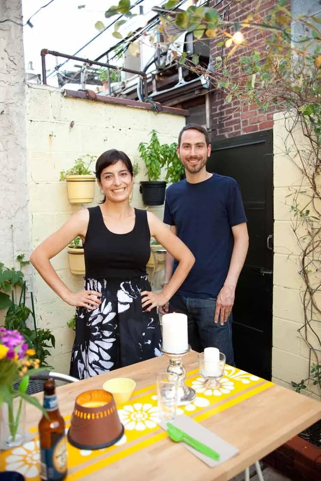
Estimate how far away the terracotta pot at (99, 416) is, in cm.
109.2
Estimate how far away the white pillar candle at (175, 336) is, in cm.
134.0
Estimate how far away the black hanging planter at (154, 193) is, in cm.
327.1
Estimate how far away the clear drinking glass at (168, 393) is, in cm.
123.0
